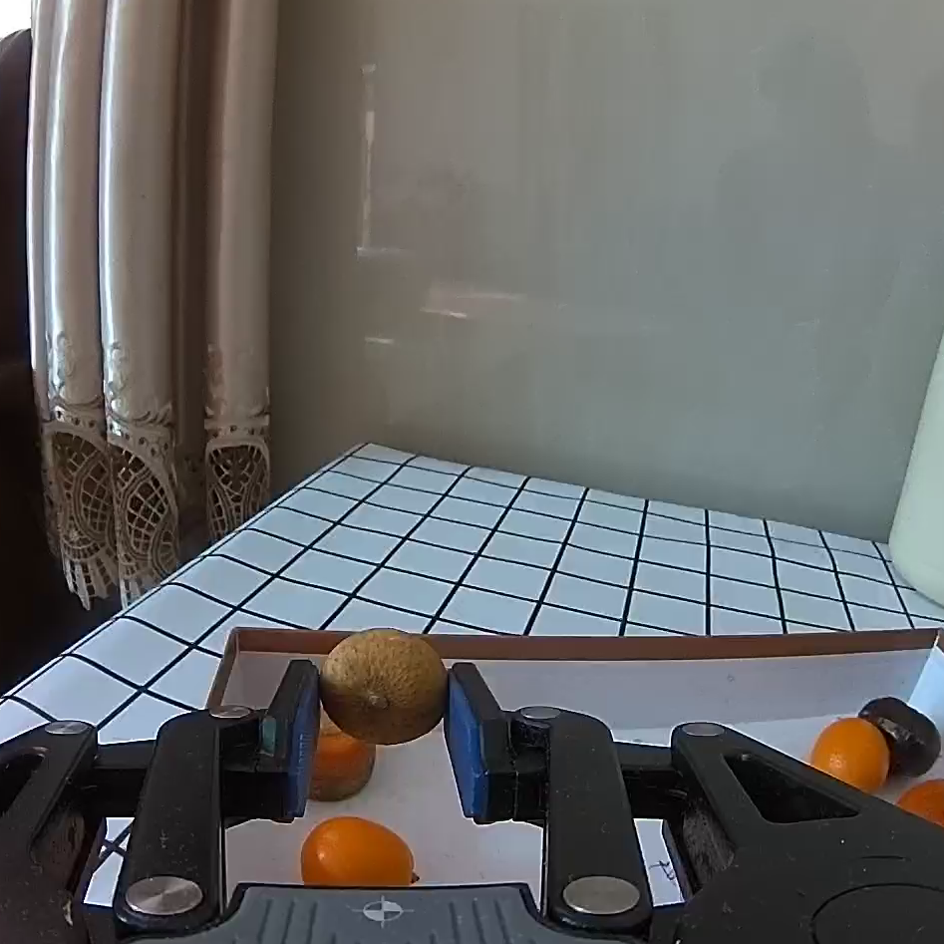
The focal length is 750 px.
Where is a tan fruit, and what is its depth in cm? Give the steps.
Location: (381, 678)
Edges: (383, 629), (383, 744)
Span in the image = 744 − 629 = 115 px
True span ≈ 2.3 cm
Depth = focal length × true span ÷ span in the image = 750 × 2.3 ÷ 115 = 15.0 cm
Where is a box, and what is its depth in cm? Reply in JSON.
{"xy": [769, 687], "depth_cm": 29.2}
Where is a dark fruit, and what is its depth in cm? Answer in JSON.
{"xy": [912, 737], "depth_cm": 24.2}
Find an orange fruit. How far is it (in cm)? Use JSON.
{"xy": [347, 849], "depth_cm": 20.4}
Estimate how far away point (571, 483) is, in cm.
57.8
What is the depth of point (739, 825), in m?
0.069
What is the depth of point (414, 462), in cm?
60.8
